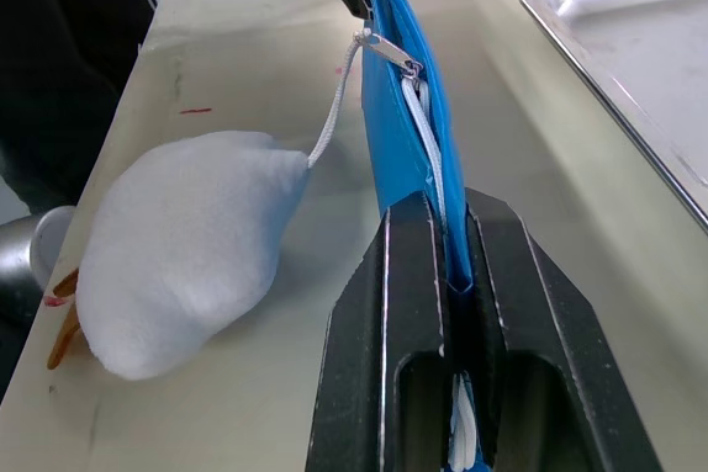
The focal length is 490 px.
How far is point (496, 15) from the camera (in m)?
0.290
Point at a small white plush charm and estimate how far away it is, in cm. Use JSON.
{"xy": [181, 253], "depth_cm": 13.2}
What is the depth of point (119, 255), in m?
0.133
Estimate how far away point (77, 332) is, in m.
0.161
